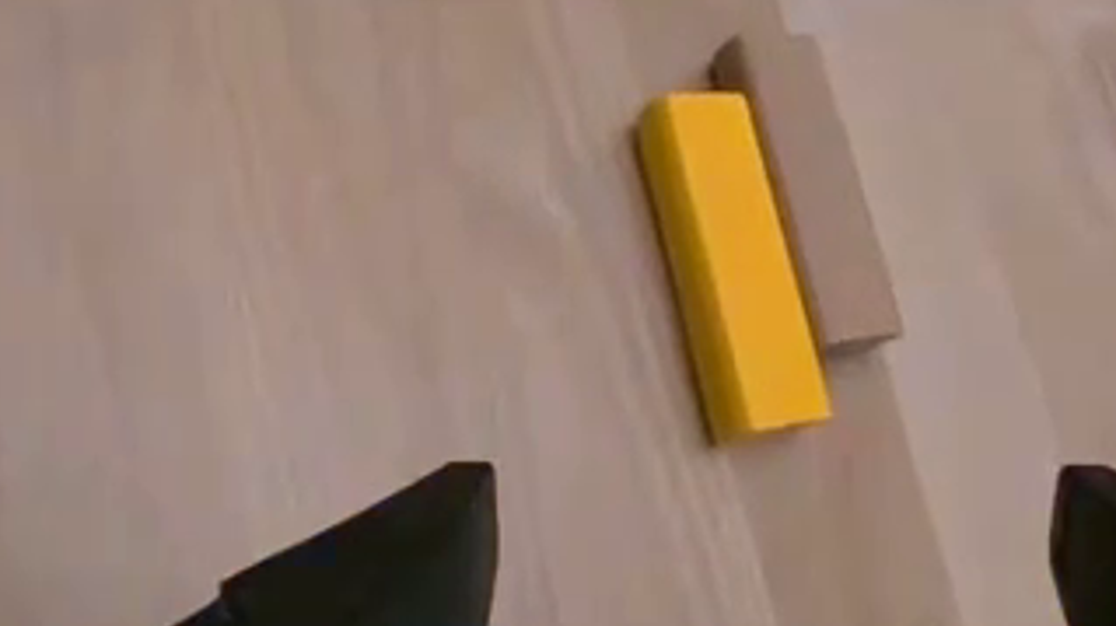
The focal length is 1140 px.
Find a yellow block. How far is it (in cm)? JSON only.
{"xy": [729, 260], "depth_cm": 23.8}
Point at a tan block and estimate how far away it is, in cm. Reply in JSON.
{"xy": [813, 190], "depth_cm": 25.6}
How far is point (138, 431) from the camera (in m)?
0.189
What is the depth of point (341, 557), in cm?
8.1
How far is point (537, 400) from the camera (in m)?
0.224
